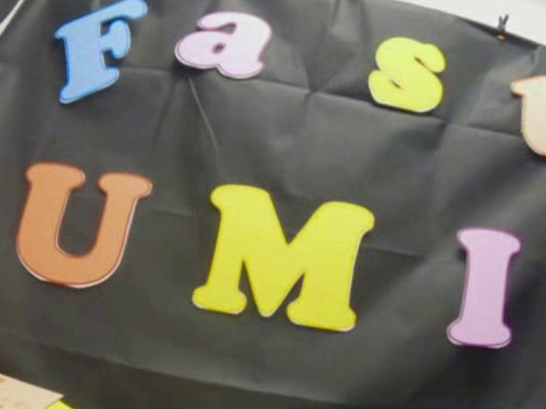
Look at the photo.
> Based on this photo, what's the distance between the spot at (337, 130) and the spot at (108, 100)? [millimetres]
About 625 mm
> How far apart are the spot at (493, 256) and the spot at (369, 141) in real space, point to point? [millimetres]
About 438 mm
> How much more distant from the viewpoint is the spot at (257, 55) than the spot at (466, 251)? [millimetres]
About 182 mm
> camera to the spot at (337, 130) distance pls
[millimetres]
About 1059 mm
> depth of the spot at (493, 256)
[millimetres]
About 950 mm
